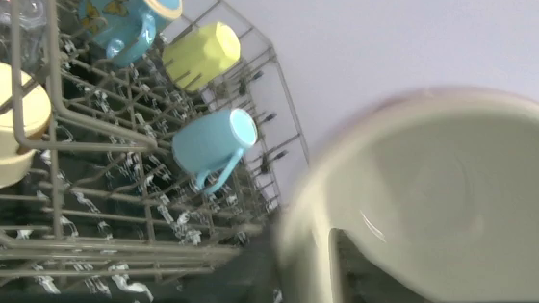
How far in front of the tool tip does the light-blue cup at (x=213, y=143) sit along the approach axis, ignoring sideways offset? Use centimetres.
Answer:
31.2
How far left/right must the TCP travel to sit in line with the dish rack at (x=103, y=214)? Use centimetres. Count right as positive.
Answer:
-24.9
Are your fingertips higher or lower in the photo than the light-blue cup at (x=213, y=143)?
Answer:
lower
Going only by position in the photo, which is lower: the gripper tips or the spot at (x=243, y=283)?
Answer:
the spot at (x=243, y=283)
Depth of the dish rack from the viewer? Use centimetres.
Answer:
45.1
